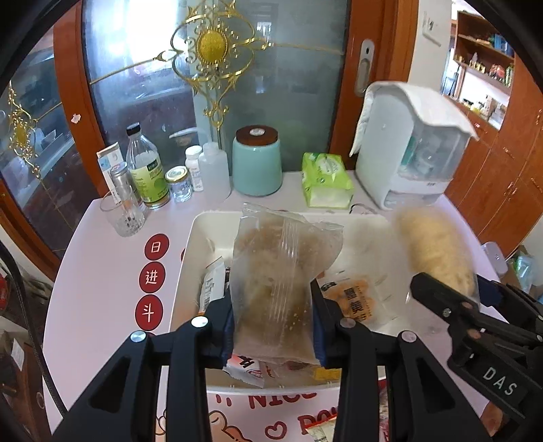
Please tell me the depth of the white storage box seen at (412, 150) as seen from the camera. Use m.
About 0.331 m from the camera.
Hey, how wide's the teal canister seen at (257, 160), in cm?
The teal canister seen at (257, 160): about 10.2 cm.
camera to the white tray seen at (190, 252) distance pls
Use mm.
The camera is 271 mm from the white tray seen at (190, 252).
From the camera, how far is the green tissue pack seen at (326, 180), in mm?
403 mm from the camera.
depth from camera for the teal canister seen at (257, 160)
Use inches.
Somewhere near 15.4 in.
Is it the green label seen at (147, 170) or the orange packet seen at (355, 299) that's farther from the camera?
It would be the green label.
